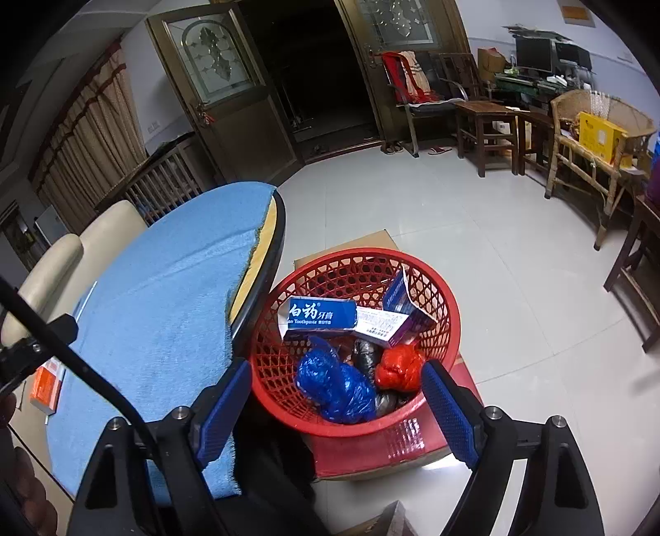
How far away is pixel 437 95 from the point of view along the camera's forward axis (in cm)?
162.3

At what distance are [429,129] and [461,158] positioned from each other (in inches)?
26.19

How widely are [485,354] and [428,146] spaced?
203.7cm

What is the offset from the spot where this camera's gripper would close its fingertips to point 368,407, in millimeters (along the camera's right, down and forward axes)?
(37, 92, 128)

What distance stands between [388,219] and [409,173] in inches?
24.85

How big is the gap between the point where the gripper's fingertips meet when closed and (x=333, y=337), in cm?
19.9

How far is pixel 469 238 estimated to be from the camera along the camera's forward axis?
1092 mm

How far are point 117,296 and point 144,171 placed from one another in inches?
79.00

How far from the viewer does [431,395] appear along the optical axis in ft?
0.33

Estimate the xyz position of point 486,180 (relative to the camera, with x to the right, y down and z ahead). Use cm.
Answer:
(103.7, -75.0, 137.9)

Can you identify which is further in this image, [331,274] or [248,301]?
[331,274]

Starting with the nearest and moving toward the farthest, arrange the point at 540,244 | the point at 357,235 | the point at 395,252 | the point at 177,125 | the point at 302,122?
the point at 395,252, the point at 540,244, the point at 357,235, the point at 177,125, the point at 302,122

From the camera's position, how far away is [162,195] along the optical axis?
1.87 m

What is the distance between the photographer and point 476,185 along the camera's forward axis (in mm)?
1366

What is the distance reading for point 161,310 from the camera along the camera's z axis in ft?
1.09

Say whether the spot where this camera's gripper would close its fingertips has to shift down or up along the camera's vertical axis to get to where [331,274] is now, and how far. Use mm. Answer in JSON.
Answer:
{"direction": "up", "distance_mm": 60}

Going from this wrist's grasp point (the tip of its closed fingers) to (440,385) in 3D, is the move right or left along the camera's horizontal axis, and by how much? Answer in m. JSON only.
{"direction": "right", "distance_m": 0.042}

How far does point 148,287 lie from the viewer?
0.41 metres

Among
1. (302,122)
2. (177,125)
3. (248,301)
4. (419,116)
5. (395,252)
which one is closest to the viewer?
(248,301)

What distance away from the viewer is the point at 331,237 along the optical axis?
1.41 meters

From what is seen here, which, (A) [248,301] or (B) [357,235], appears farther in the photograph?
(B) [357,235]

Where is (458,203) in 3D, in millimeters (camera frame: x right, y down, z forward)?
(726, -507, 1291)

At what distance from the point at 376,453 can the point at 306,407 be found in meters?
0.11

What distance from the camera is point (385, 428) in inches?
7.68

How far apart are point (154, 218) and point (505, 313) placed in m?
2.89

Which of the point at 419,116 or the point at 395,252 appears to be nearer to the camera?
the point at 395,252

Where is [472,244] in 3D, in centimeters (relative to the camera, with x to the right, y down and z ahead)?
(65.3, -21.8, 105.7)
